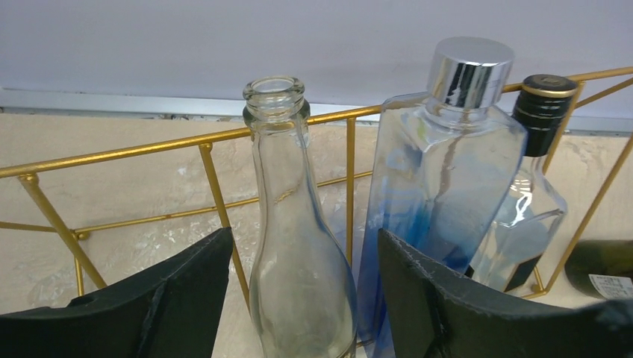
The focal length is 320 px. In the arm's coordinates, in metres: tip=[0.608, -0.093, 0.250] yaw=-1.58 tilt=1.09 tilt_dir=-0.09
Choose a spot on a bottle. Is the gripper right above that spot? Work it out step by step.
Bottle: pixel (451, 142)
Where the gripper would land: (296, 240)
Gap right in the image ≈ 0.069 m
Gap up in the image ≈ 0.044 m
Image right, in the arm's axes = (cos(yaw), sin(yaw)) = (cos(-1.58), sin(-1.58)) = (-0.009, -1.000)
Image up, in the arm's axes = (-sin(yaw), cos(yaw)) = (1.000, -0.009)
Move = gap right * image right + gap up * image up = 0.069 * (-0.009, -1.000) + 0.044 * (1.000, -0.009) = (0.043, -0.069) m
Goal = tip + move = (0.608, -0.093) + (0.043, -0.069) = (0.651, -0.162) m
Length of the move = sqrt(0.043^2 + (-0.069)^2) = 0.081 m
Lined up (within 0.02 m)? 0.081 >= 0.02, so no
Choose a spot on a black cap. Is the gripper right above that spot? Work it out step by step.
Black cap: pixel (548, 89)
Where the gripper would land: (296, 240)
Gap right in the image ≈ 0.146 m
Gap up in the image ≈ 0.087 m
Image right, in the arm's axes = (cos(yaw), sin(yaw)) = (cos(-1.58), sin(-1.58)) = (-0.009, -1.000)
Image up, in the arm's axes = (-sin(yaw), cos(yaw)) = (1.000, -0.009)
Move = gap right * image right + gap up * image up = 0.146 * (-0.009, -1.000) + 0.087 * (1.000, -0.009) = (0.086, -0.147) m
Goal = tip + move = (0.608, -0.093) + (0.086, -0.147) = (0.694, -0.240) m
Length of the move = sqrt(0.086^2 + (-0.147)^2) = 0.170 m
Lined up (within 0.02 m)? 0.170 >= 0.02, so no
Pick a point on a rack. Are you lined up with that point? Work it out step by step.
Rack: pixel (25, 171)
Where the gripper would land: (296, 240)
Gap right in the image ≈ -0.133 m
Gap up in the image ≈ 0.029 m
Image right, in the arm's axes = (cos(yaw), sin(yaw)) = (cos(-1.58), sin(-1.58)) = (-0.009, -1.000)
Image up, in the arm's axes = (-sin(yaw), cos(yaw)) = (1.000, -0.009)
Move = gap right * image right + gap up * image up = -0.133 * (-0.009, -1.000) + 0.029 * (1.000, -0.009) = (0.030, 0.133) m
Goal = tip + move = (0.608, -0.093) + (0.030, 0.133) = (0.638, 0.040) m
Length of the move = sqrt(0.030^2 + 0.133^2) = 0.136 m
Lined up (within 0.02 m)? 0.136 >= 0.02, so no
